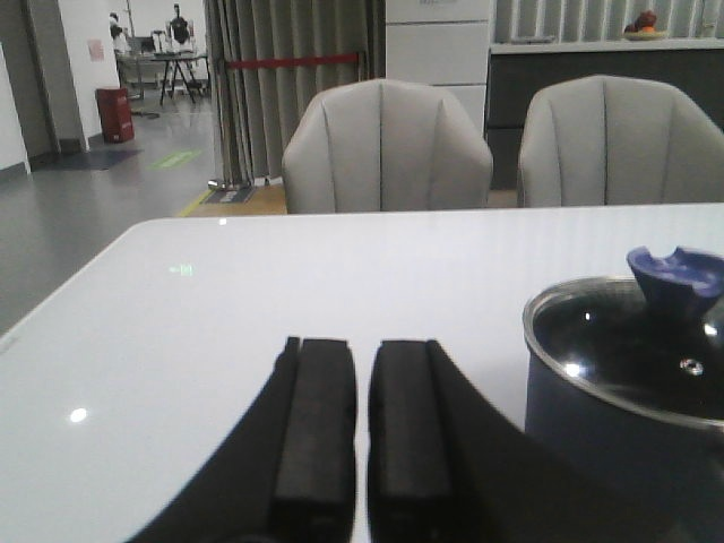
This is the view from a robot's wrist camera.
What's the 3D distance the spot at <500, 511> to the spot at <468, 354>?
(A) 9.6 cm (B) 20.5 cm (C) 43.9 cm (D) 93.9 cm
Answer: (C) 43.9 cm
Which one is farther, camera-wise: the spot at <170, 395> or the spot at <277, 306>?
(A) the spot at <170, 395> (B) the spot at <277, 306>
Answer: (B) the spot at <277, 306>
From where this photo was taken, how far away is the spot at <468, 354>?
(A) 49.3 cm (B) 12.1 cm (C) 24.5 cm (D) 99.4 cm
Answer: (A) 49.3 cm
